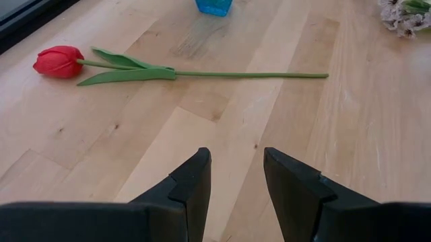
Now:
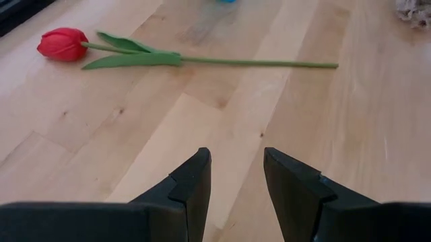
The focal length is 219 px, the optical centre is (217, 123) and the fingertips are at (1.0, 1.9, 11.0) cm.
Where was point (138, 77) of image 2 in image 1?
[133, 92]
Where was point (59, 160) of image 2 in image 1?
[55, 177]
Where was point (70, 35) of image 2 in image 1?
[66, 53]
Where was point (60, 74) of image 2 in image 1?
[55, 91]
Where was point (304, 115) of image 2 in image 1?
[297, 125]
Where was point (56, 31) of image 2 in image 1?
[52, 50]
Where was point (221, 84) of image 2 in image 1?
[215, 96]
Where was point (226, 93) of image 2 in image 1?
[220, 106]
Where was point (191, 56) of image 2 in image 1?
[185, 70]
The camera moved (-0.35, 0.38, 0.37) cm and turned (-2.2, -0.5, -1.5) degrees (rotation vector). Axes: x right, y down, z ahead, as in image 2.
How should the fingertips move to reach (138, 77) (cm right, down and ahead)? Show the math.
Match in image 1: (133, 92)
Lens distortion: small
Without the rotation = (133, 92) rotated by (2.2, 0.5, 1.5) degrees = (136, 81)
Parallax in y = 81 - 77 = 4 px, too small to triangulate
Estimated depth ≈ 23.0 cm
Right of the camera = (x - centre x) · depth / focal length = (138 - 217) · 23.0 / 219 = -8.3 cm
Down from the camera = (y - centre y) · depth / focal length = (77 - 123) · 23.0 / 219 = -4.8 cm
Offset = (right, down, depth) - fingertips = (-8.3, -4.8, 23.0) - (1.0, 1.9, 11.0) = (-9.3, -6.7, 12.0) cm
Is that point where the fingertips would close? no
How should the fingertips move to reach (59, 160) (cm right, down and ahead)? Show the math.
Match in image 1: (55, 177)
Lens distortion: small
Without the rotation = (55, 177) rotated by (2.2, 0.5, 1.5) degrees = (58, 164)
Parallax in y = 164 - 160 = 4 px, too small to triangulate
Estimated depth ≈ 18.4 cm
Right of the camera ≈ -13.5 cm
Down from the camera ≈ 3.2 cm
Offset = (right, down, depth) - fingertips = (-13.5, 3.2, 18.4) - (1.0, 1.9, 11.0) = (-14.5, 1.3, 7.4) cm
Is that point where the fingertips would close? no
